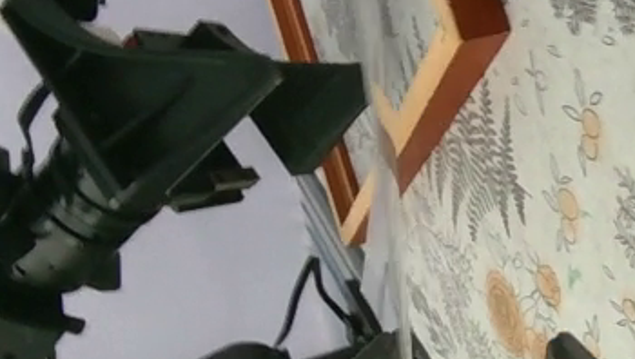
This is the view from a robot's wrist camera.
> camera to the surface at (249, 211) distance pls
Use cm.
Estimated at 87.7 cm.
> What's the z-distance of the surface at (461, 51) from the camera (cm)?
The surface at (461, 51) sits about 27.2 cm away.
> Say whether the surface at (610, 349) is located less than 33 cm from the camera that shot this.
yep
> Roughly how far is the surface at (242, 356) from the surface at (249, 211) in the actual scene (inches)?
approx 12.0 in
